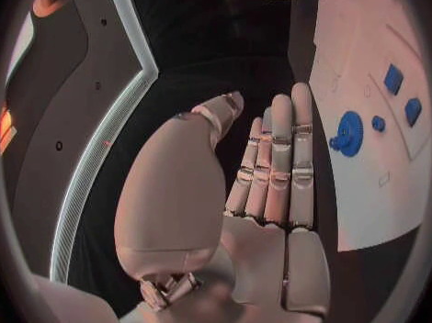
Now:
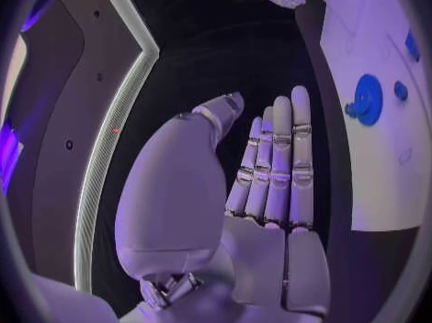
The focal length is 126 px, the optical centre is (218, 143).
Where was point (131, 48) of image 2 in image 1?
[132, 64]
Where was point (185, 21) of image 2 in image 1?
[185, 48]
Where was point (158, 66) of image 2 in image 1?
[156, 87]
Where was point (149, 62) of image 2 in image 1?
[147, 81]
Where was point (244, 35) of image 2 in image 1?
[239, 69]
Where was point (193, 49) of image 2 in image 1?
[191, 76]
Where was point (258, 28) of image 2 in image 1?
[253, 64]
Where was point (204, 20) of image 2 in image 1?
[204, 50]
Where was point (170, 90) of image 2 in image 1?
[165, 113]
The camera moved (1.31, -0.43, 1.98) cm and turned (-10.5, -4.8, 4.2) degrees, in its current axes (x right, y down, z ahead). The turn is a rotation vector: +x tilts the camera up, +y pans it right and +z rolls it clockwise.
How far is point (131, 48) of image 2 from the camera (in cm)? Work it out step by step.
In image 1: (132, 64)
Lens distortion: too large to triangulate
Estimated depth ≈ 127.6 cm
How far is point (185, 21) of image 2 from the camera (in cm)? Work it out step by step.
In image 1: (185, 48)
Lens distortion: too large to triangulate
Estimated depth ≈ 103.0 cm
